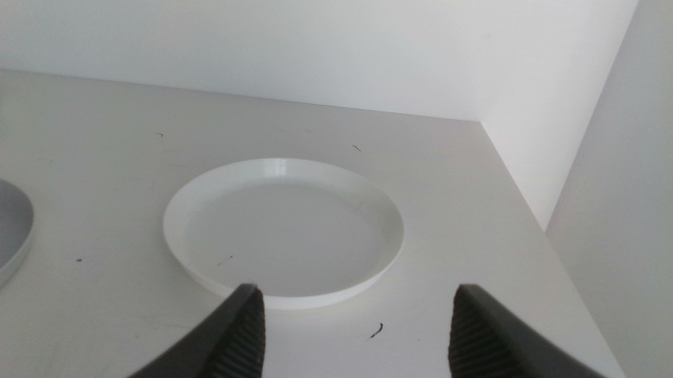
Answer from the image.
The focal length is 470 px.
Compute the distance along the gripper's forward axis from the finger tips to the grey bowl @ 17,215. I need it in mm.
235

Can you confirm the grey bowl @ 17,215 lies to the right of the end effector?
no

